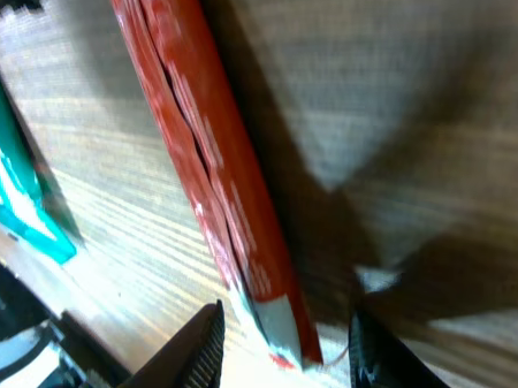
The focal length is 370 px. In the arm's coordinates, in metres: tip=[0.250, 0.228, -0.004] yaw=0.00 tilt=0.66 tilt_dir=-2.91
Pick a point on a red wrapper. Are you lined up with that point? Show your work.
Red wrapper: at (169, 42)
Going straight down, the gripper lands at: (286, 321)
Error right in the picture ≈ -0.033 m
Error up in the picture ≈ 0.063 m
Picture right, in the arm's axes = (cos(yaw), sin(yaw)) = (cos(0.00), sin(0.00)) = (1.000, 0.000)
Picture up, in the arm's axes = (-sin(yaw), cos(yaw)) = (0.000, 1.000)
Move = error right · picture right + error up · picture up = -0.033 · (1.000, 0.000) + 0.063 · (0.000, 1.000) = (-0.033, 0.063) m
Target = tip + move = (0.250, 0.228) + (-0.033, 0.063) = (0.217, 0.291) m
Length of the move = √((-0.033)² + 0.063²) = 0.071 m
Lined up (within 0.02 m)? 0.071 ≥ 0.02, so no
